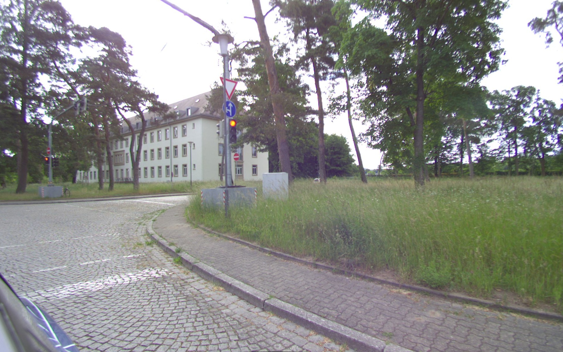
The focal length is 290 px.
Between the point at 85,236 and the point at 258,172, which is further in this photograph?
the point at 258,172

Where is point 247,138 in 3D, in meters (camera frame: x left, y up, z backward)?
(1.46, 1.78, -14.56)

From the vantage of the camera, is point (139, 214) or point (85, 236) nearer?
point (85, 236)

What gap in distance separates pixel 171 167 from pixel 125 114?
2937 cm

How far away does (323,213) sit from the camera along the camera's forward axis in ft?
20.2

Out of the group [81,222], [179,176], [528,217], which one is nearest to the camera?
[528,217]

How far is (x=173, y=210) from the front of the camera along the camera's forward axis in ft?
47.9

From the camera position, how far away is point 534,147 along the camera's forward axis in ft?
252

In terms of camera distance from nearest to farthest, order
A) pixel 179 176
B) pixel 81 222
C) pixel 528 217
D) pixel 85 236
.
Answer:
pixel 528 217 → pixel 85 236 → pixel 81 222 → pixel 179 176

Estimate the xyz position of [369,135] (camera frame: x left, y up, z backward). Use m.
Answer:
(-5.84, 2.42, -18.44)

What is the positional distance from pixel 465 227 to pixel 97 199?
27.6 m

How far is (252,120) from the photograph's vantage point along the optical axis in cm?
2494

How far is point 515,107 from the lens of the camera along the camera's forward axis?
7865 centimetres

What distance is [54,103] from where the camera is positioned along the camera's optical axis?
2740 cm

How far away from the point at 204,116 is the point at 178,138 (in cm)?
799

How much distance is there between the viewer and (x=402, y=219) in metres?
4.98

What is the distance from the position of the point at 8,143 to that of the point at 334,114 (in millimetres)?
30692

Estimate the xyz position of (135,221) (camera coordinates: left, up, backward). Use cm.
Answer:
(539, -173, -1111)

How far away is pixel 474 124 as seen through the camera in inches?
1515

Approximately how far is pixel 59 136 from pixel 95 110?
29.2 ft

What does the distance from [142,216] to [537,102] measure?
100 meters

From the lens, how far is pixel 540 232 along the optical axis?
369 centimetres

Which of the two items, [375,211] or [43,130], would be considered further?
[43,130]
